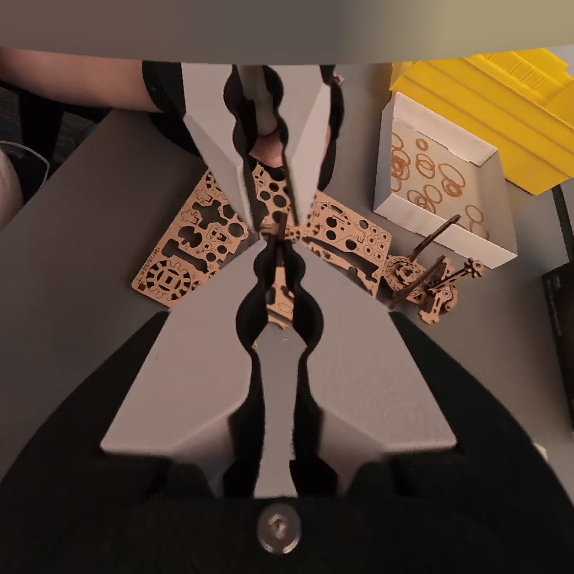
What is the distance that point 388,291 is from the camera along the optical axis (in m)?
0.356

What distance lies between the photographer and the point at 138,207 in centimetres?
28.7

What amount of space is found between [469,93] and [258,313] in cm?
47.8

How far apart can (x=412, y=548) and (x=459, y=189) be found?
1.652 ft

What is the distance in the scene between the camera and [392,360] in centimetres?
8.2

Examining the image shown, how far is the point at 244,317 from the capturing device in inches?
3.80

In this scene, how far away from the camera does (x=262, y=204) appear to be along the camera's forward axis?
12.68 inches

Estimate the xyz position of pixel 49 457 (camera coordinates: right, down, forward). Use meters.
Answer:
(-0.040, 0.029, 0.064)

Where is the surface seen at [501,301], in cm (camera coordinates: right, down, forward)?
(24.2, 1.6, 41.8)

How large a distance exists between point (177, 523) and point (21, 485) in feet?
0.094

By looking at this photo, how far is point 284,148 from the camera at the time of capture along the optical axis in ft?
0.508

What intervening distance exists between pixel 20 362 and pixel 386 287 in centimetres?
29.1

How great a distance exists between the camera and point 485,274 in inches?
16.81

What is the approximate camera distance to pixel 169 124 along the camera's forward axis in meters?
0.322

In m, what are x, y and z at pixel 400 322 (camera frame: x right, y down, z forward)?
(0.028, 0.009, 0.092)

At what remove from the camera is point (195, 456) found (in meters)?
0.066
